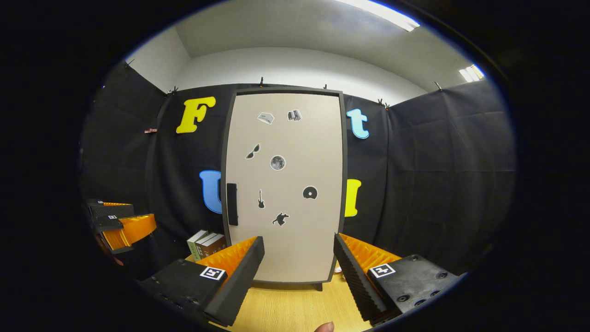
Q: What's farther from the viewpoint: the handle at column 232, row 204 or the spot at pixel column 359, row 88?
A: spot at pixel column 359, row 88
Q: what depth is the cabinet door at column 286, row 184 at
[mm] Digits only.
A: 411
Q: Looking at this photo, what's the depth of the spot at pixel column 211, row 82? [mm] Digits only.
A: 841
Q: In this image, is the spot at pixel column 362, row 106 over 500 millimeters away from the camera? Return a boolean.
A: True
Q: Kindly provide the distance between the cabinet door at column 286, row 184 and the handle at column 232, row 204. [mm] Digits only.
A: 172
